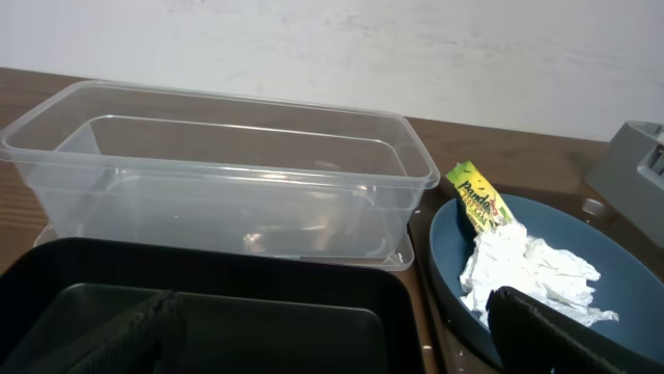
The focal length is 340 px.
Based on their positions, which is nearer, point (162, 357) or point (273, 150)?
point (162, 357)

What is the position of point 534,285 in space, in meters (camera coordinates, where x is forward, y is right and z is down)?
(0.302, 0.181, 0.088)

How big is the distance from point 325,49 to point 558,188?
1.363ft

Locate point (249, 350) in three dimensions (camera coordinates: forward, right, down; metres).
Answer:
(0.232, -0.059, 0.113)

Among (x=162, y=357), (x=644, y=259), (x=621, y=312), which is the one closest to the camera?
(x=162, y=357)

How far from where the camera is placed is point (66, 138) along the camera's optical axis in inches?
10.89

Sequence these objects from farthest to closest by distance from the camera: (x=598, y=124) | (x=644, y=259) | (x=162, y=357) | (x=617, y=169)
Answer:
(x=598, y=124), (x=617, y=169), (x=644, y=259), (x=162, y=357)

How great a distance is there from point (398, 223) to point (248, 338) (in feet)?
0.491

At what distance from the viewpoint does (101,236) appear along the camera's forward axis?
0.268 m

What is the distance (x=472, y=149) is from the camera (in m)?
0.557

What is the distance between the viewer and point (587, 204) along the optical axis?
45.4 cm

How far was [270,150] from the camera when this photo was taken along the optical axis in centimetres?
36.9

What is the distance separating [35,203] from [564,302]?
49.7 centimetres

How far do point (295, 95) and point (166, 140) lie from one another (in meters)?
0.284

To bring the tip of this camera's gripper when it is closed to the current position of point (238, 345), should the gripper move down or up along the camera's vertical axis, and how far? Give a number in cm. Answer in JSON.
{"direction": "down", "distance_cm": 7.6}

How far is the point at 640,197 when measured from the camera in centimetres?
43.8

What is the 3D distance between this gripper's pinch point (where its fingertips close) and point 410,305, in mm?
162

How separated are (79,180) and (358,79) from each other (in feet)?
1.460

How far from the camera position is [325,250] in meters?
0.301

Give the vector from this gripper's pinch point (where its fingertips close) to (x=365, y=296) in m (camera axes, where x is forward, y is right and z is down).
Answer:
(0.173, 0.026, 0.053)

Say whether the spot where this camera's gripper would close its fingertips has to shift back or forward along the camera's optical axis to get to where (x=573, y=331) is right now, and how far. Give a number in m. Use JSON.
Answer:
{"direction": "back", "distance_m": 0.029}

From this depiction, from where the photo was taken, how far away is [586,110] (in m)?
0.628

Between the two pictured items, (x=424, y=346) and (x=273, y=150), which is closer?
(x=424, y=346)

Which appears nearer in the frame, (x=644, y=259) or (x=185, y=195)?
(x=185, y=195)

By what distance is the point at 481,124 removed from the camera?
636mm

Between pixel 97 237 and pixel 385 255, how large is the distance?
0.804ft

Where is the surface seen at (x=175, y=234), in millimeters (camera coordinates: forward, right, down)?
(272, -128, 38)
